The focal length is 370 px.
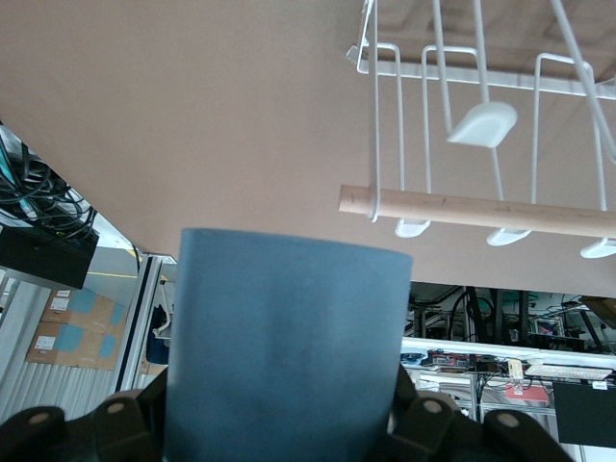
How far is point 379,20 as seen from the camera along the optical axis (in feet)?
0.925

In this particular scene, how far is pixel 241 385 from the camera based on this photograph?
0.097 m

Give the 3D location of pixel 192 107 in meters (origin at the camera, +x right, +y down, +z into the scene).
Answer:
(-0.126, -0.135, 0.393)

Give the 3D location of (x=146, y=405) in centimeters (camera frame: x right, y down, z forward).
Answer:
(-5.2, 5.4, 11.7)

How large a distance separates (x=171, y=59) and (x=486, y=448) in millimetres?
364

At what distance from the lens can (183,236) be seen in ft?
0.379

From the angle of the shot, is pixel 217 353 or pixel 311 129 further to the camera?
pixel 311 129

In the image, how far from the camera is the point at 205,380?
108 millimetres

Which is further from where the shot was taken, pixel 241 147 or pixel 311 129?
pixel 241 147

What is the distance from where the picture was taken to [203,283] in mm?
118

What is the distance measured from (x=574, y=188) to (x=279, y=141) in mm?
375

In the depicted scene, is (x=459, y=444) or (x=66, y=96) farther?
(x=66, y=96)

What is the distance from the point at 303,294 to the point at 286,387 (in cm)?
2.4

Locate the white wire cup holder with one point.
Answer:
[481,209]

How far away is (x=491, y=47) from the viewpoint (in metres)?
0.296

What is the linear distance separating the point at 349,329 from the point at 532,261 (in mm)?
736

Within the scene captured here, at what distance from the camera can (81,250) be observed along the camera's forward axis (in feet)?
2.440

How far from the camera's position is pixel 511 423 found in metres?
0.101
